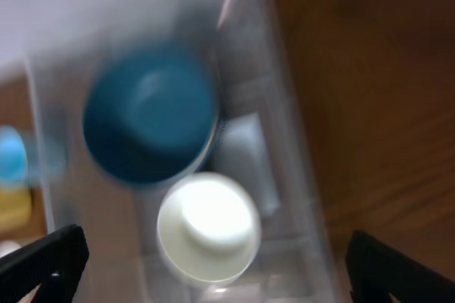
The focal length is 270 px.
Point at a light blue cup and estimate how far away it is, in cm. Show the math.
Position in the image: (11, 156)
Edge pixels: (25, 132), (25, 186)
Span in the image = 186 - 132 = 54 px
Actual span: about 8.0 cm
Depth = focal length * actual span / span in the image = 270 * 8.0 / 54 = 40.0 cm
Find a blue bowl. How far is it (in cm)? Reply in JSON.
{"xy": [152, 109], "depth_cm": 36.4}
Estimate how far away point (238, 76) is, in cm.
37.1
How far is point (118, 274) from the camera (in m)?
0.418
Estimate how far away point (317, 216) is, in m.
0.334
